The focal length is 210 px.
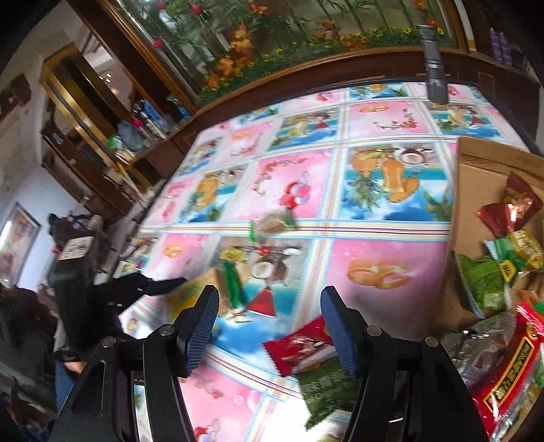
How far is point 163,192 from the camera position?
494 mm

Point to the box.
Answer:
(476, 177)

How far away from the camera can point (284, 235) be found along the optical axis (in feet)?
0.723

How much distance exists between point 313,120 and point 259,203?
208 millimetres

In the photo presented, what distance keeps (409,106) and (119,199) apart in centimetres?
391.7

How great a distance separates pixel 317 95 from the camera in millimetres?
391

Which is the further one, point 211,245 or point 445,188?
point 211,245

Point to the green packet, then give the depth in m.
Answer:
(323, 390), 0.097 m

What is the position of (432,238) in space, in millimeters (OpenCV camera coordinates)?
(142, 3, 140)

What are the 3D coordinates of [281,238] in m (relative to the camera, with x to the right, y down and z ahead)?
(0.014, 0.004, 0.219)

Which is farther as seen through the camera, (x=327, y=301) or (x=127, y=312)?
(x=127, y=312)

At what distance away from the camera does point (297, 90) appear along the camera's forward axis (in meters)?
0.956

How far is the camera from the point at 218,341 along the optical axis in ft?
0.603

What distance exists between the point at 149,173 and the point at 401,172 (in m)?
2.139

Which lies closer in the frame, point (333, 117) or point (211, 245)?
point (211, 245)

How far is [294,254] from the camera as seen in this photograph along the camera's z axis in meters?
0.201

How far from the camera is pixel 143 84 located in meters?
1.021

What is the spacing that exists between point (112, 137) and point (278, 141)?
195.3 centimetres

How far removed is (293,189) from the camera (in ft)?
0.836

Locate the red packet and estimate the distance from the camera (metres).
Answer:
(301, 344), 0.133 metres
